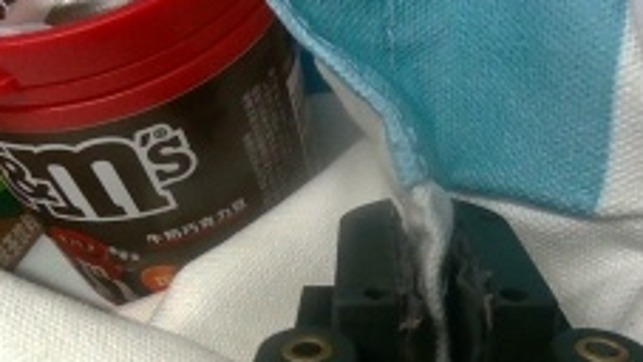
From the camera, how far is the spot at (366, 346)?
6.5cm, roughly.
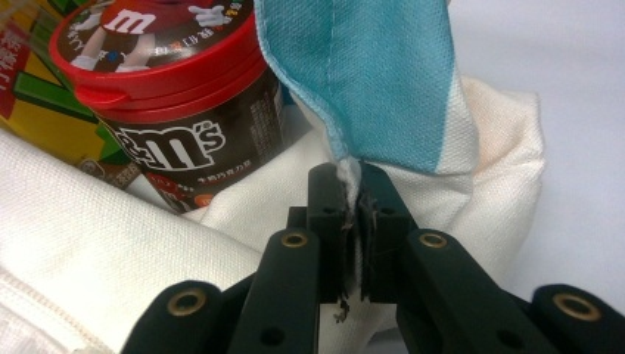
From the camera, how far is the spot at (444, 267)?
5.7cm, roughly.
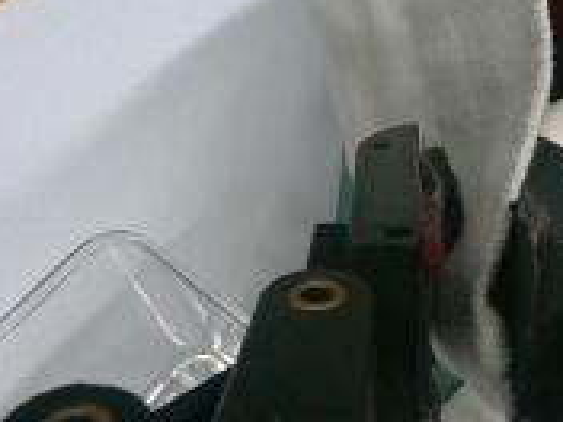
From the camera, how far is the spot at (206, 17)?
29.7cm, roughly.
